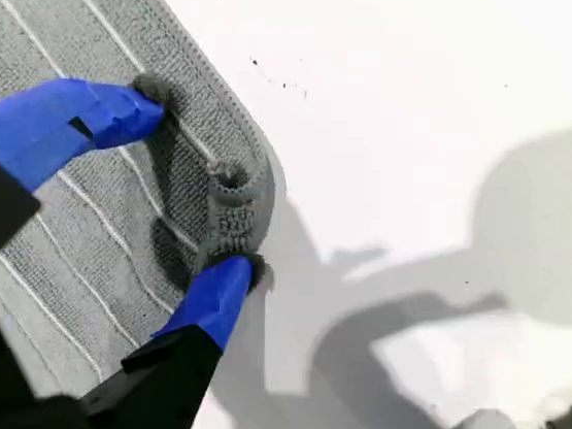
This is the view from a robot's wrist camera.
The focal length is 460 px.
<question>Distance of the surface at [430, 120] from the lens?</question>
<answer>0.111 metres</answer>
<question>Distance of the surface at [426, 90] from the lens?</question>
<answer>0.110 metres</answer>
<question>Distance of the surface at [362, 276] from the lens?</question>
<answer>0.131 metres</answer>
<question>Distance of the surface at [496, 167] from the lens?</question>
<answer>0.110 metres</answer>
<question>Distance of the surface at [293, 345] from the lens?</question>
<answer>0.148 metres</answer>
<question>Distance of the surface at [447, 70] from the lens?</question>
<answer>0.107 metres</answer>
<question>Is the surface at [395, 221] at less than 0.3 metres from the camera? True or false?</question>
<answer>True</answer>
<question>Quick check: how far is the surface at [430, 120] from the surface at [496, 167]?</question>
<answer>0.019 metres</answer>
